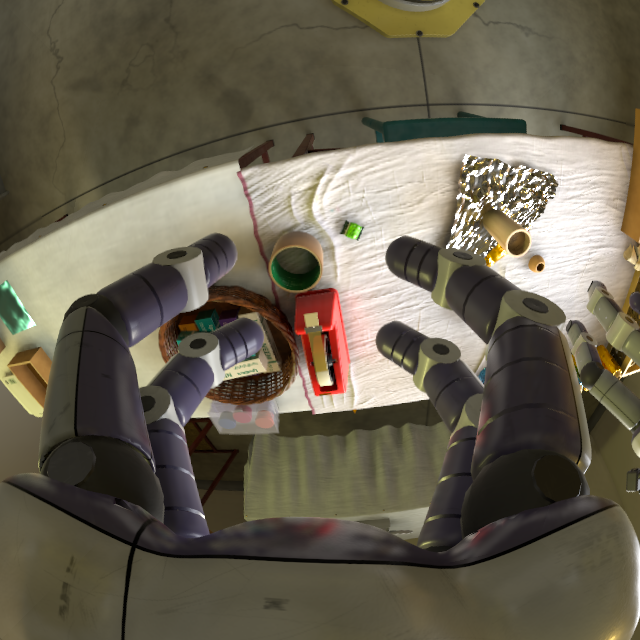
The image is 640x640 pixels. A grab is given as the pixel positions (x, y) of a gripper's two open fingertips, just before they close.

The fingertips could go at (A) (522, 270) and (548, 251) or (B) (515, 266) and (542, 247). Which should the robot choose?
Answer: A

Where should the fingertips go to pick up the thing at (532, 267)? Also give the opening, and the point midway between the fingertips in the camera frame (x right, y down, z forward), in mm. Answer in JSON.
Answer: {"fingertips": [[522, 256], [547, 267]], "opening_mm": 72, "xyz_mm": [416, -112, 524]}

